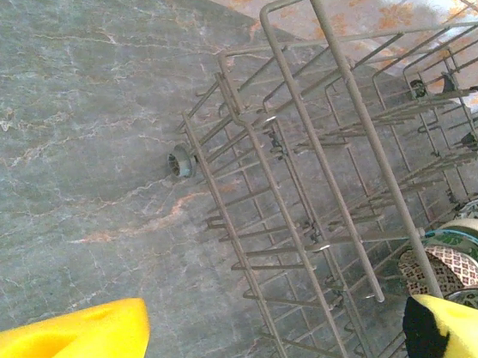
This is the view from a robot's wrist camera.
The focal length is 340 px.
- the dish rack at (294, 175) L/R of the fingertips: right
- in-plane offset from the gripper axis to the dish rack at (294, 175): right: 1.0 in and down: 4.1 in
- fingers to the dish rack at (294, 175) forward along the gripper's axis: 13.3 in
